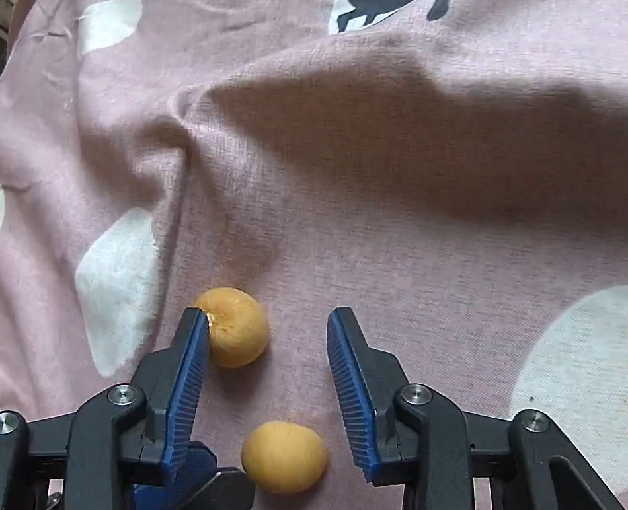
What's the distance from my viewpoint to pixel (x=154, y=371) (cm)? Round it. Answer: About 9 cm from the camera.
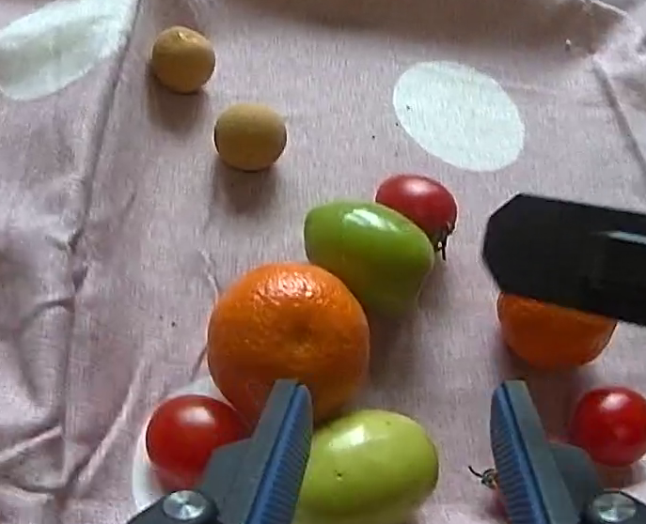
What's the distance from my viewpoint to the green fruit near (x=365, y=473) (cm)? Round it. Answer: About 13 cm from the camera.
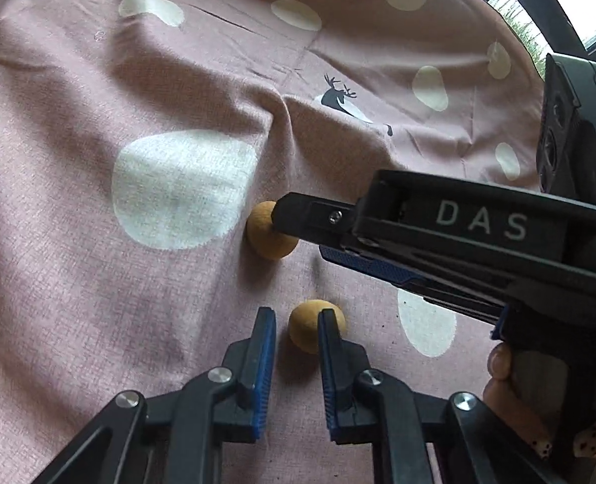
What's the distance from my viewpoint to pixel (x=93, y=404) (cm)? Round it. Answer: About 7 cm from the camera.
